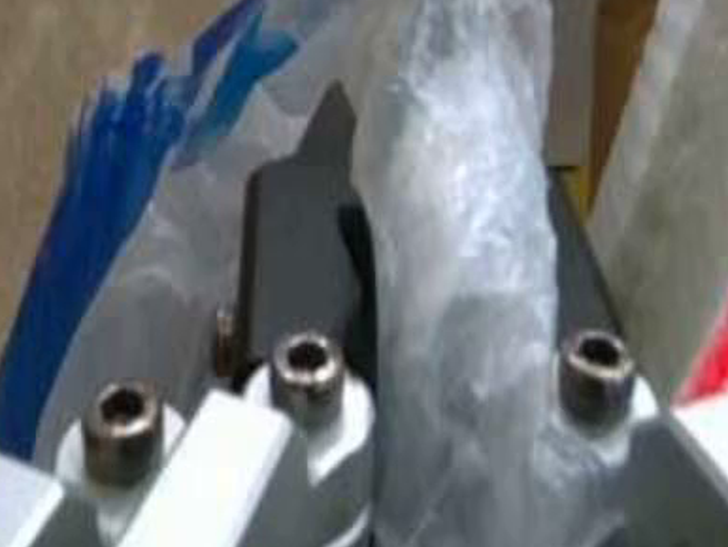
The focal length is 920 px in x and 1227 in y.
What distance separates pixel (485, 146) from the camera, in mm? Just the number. 94
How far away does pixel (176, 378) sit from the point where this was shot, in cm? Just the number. 12
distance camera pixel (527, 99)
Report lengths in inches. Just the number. 4
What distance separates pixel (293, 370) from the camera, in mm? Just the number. 92
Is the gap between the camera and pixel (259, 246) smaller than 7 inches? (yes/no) yes
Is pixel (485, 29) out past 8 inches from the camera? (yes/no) no
